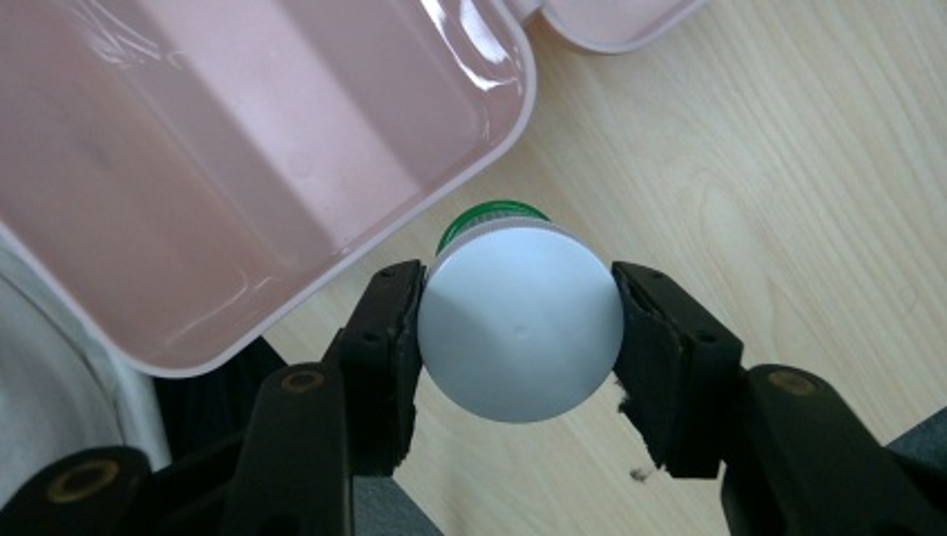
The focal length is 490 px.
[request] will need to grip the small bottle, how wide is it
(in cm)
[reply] 3.8 cm
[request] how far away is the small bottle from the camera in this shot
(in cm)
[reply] 9.1 cm
